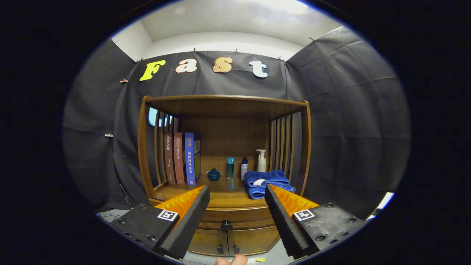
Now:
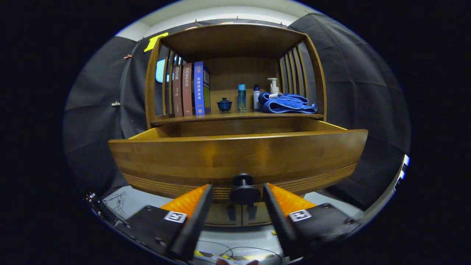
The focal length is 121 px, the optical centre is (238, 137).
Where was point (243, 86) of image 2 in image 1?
[231, 159]
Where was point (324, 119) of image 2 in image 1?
hidden
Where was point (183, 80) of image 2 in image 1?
[174, 151]
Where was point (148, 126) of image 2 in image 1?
[149, 201]
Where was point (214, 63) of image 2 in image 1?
[206, 126]
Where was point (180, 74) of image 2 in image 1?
[171, 144]
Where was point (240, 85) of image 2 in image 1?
[229, 158]
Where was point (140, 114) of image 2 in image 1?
[132, 152]
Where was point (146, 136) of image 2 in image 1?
hidden
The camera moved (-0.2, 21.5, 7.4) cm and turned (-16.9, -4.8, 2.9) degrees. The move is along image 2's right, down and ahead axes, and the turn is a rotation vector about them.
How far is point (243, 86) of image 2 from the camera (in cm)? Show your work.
In image 1: (231, 159)
Lens distortion: too large to triangulate
Depth ≈ 50.0 cm
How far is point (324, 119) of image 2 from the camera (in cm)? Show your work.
In image 1: hidden, so can't triangulate
Depth ≈ 29.8 cm
